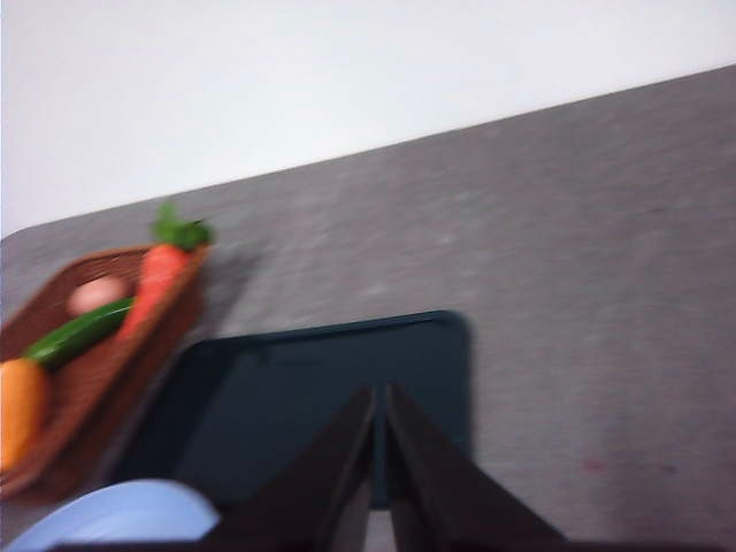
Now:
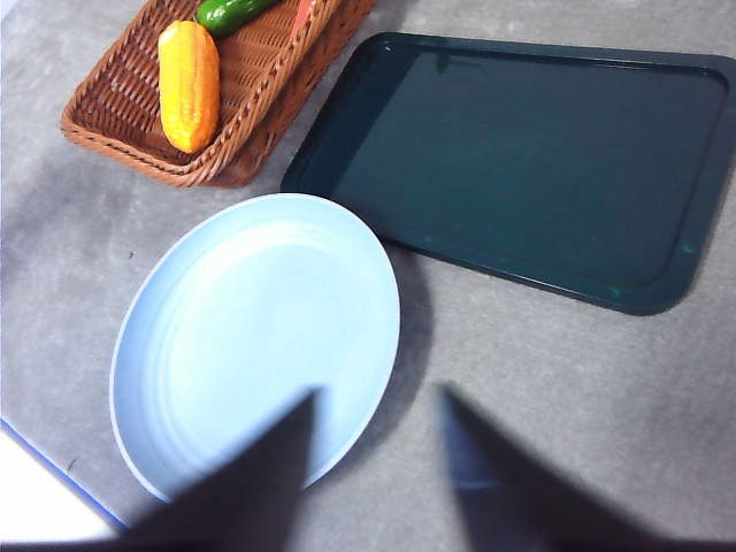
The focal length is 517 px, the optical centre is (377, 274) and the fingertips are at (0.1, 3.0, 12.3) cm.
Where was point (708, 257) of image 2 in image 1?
[480, 442]
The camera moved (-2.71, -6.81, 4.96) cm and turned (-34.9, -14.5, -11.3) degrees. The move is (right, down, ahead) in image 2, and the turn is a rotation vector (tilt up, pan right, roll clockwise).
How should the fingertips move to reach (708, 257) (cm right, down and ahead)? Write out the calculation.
Match in image 1: (480, 442)
Lens distortion: small
With the camera's turn undone = (480, 442) rotated by (34.9, 14.5, 11.3) degrees = (620, 150)
Disparity in y = 150 - 257 = -107 px
Pixels from centre = 150 - 274 = -124 px
Depth = (focal length · move down - pixels from centre · move ahead) / disparity = (517 · (-6.81) - (-124) · 4.96) / (-107) = (-3520.77 - (-615.04)) / (-107) = -2905.73 / (-107) = 27.2 cm
Right of the camera ≈ 17.3 cm
Down from the camera ≈ -0.9 cm
From the fingertips = (right, down, depth) - fingertips = (17.3, -0.9, 27.2) - (0.1, 3.0, 12.3) = (17.2, -3.9, 14.9) cm
If I closed now, would that point be between the fingertips? no
